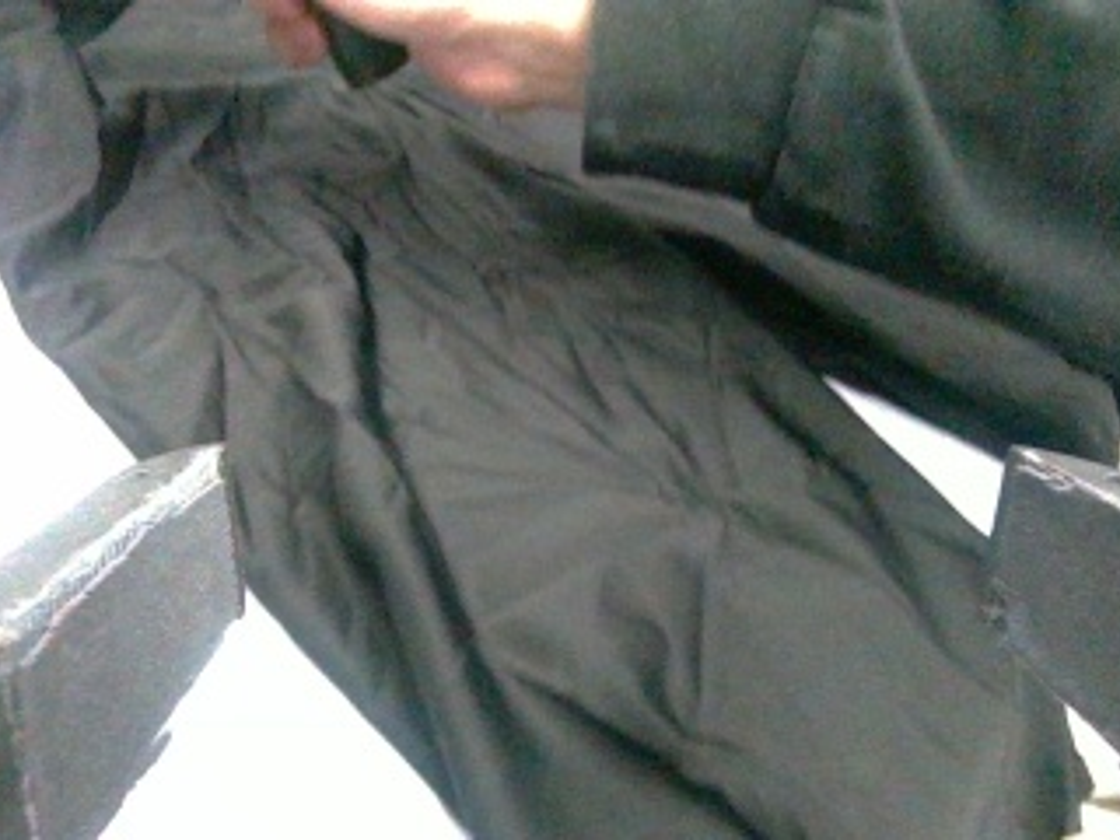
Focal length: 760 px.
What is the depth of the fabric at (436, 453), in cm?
20.1
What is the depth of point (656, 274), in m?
0.279
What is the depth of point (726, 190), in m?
0.227
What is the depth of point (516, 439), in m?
0.210
